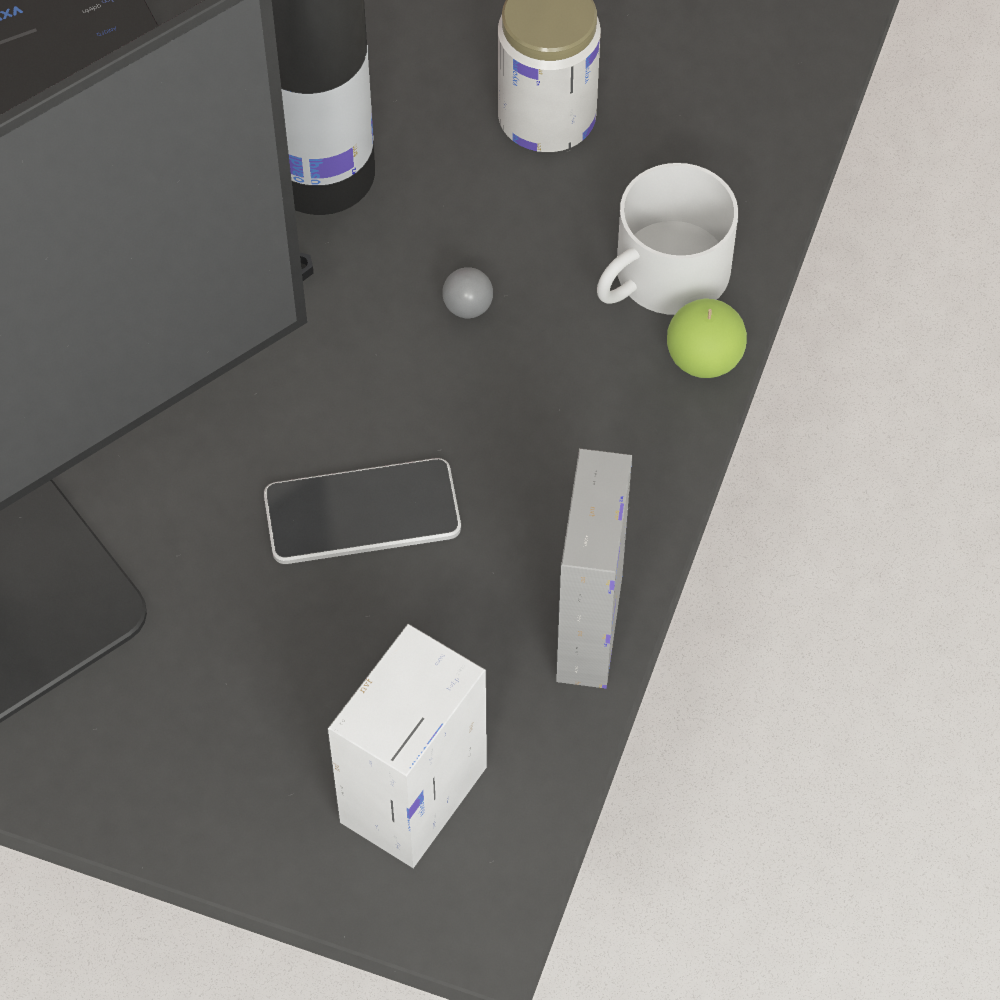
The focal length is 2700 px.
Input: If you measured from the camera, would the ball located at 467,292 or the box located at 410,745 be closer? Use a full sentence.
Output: Looking at the ball located at 467,292 and the box located at 410,745, the camera sits closer to the box.
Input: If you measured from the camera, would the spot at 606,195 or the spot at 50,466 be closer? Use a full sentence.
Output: Looking at the spot at 606,195 and the spot at 50,466, the camera sits closer to the spot at 50,466.
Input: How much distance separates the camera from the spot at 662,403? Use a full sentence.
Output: The spot at 662,403 has a depth from the camera of 209 centimetres.
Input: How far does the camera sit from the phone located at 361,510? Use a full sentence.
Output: The depth at the phone located at 361,510 is 203 centimetres.
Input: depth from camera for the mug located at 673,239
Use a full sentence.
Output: The camera sees the mug located at 673,239 at a depth of 216 centimetres.
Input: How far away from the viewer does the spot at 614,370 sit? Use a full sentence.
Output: The distance from the camera to the spot at 614,370 is 210 centimetres.
